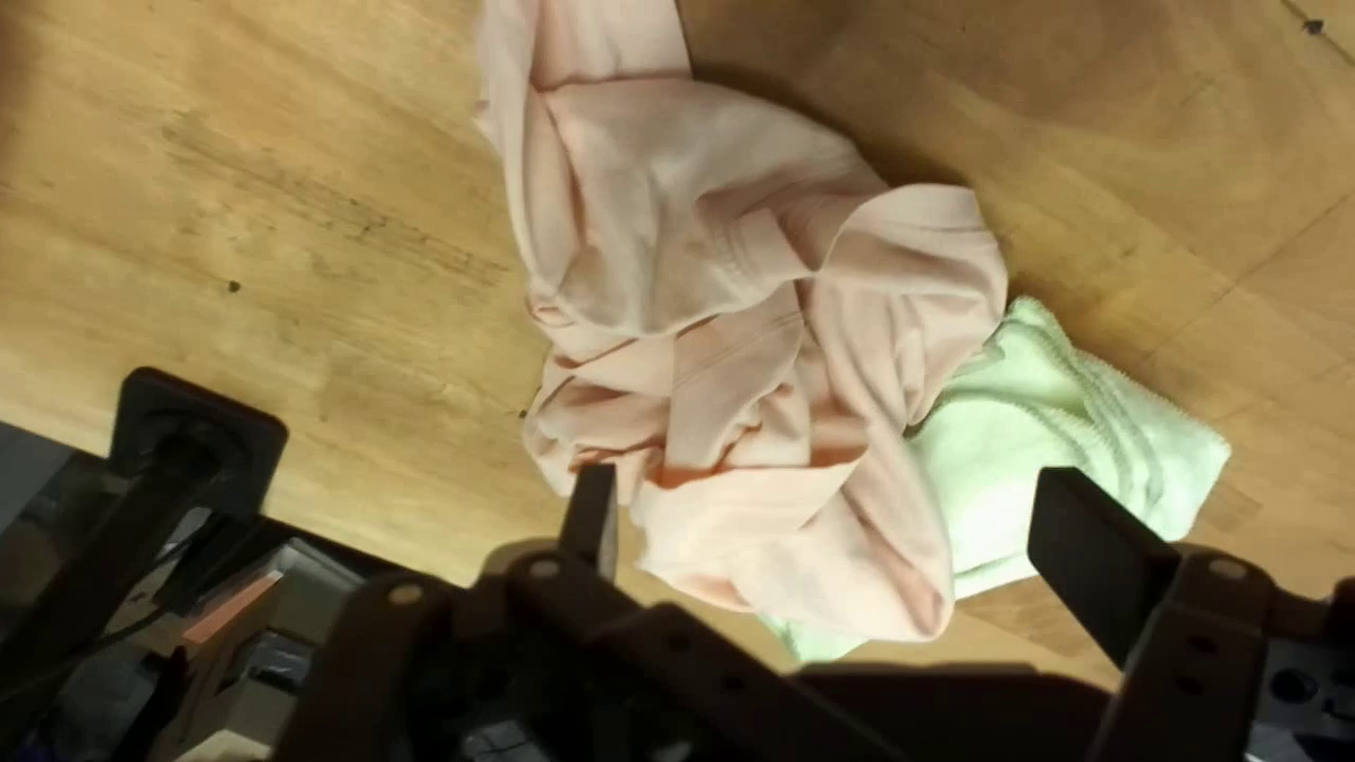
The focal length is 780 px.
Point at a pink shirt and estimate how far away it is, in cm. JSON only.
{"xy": [729, 265], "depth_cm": 26.4}
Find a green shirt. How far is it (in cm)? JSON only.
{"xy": [1016, 456], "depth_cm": 32.8}
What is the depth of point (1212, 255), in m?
0.313
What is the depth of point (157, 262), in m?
0.335
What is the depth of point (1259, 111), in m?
0.277
